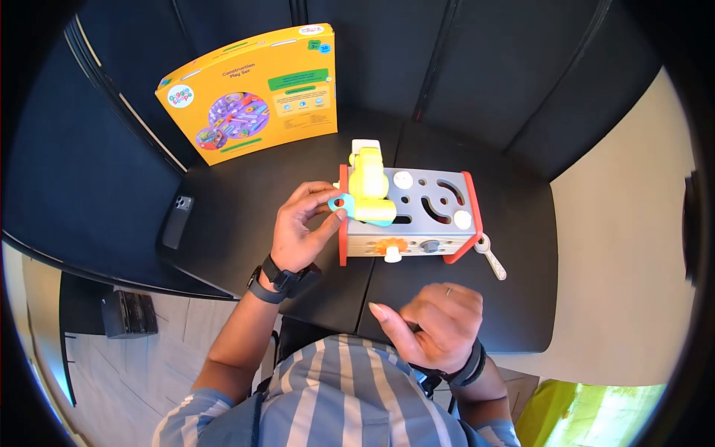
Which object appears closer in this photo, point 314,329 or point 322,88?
point 322,88

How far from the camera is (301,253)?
306mm

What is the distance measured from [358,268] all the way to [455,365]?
293 millimetres

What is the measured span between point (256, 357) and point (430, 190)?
423 millimetres

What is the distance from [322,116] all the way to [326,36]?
224 mm

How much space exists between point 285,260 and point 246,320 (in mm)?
121

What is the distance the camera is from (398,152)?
582 millimetres

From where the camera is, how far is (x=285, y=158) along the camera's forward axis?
22.59 inches

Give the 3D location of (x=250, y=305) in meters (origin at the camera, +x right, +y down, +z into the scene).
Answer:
(-0.155, 0.117, 0.314)

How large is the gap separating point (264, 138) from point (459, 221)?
0.506 m

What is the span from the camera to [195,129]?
0.420m

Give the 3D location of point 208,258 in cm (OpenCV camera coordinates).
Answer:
(-35.1, 7.1, 47.9)

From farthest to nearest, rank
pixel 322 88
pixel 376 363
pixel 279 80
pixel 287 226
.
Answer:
pixel 322 88, pixel 279 80, pixel 376 363, pixel 287 226

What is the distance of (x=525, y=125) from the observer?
56.6 centimetres

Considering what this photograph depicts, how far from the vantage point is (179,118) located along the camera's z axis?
365 millimetres

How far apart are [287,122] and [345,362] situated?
54.8 centimetres

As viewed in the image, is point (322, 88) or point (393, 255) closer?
point (393, 255)

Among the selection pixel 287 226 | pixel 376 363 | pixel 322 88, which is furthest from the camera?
pixel 322 88

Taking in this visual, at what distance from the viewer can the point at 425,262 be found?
49.4 cm

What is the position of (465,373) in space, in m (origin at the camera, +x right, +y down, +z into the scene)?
(0.135, 0.171, 0.209)

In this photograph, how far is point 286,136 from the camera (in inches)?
21.96

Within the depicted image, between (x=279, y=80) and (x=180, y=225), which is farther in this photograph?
(x=180, y=225)

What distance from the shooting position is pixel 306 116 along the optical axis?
1.678 feet
